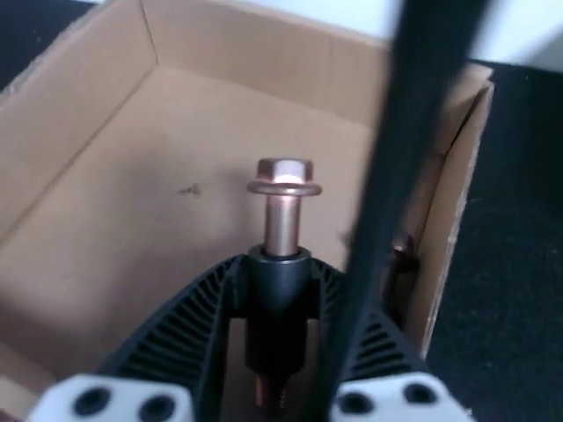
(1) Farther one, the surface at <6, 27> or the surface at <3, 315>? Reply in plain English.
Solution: The surface at <6, 27>.
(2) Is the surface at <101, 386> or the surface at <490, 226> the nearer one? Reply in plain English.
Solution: The surface at <101, 386> is the nearer one.
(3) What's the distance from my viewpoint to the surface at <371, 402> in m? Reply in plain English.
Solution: The surface at <371, 402> sits about 0.073 m away.
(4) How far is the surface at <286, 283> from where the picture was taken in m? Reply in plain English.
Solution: Roughly 0.115 m.
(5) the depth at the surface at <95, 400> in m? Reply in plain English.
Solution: Roughly 0.071 m from the viewpoint.
